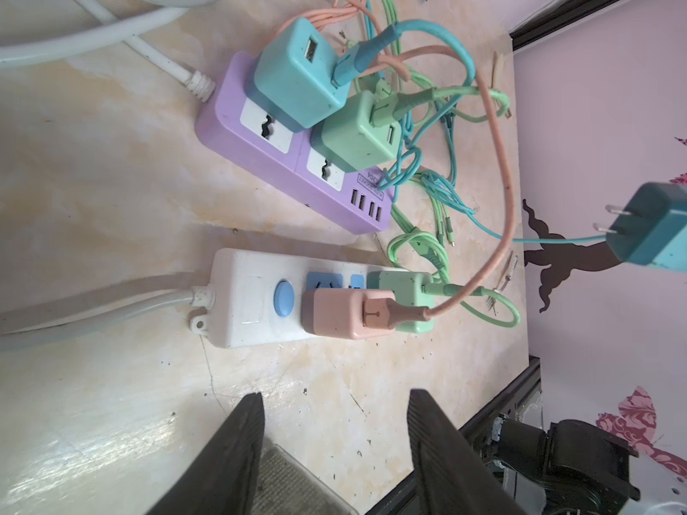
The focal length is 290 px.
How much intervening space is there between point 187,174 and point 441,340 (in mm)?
335

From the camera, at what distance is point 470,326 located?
44.3cm

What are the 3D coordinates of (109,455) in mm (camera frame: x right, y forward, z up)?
(-114, 140, -90)

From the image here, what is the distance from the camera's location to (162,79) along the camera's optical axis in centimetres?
15.6

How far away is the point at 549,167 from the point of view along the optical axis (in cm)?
68.7

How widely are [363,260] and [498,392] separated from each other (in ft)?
1.321

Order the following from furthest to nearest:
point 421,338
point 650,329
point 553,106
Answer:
point 553,106 → point 650,329 → point 421,338

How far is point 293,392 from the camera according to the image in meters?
0.216

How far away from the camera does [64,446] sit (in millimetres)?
129

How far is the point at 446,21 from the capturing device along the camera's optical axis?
16.58 inches

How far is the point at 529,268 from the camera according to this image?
2.354ft

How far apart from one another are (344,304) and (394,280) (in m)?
0.066

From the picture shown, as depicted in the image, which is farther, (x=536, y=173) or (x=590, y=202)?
(x=536, y=173)

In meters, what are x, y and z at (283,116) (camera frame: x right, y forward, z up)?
(-0.037, 0.169, 0.079)

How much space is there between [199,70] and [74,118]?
0.073 metres

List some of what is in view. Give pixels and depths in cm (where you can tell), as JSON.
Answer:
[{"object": "pink charger", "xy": [341, 312], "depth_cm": 16.0}, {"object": "green charger", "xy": [401, 290]}]

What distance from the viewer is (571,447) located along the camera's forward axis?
38.6 centimetres

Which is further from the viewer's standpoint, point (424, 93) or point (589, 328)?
point (589, 328)
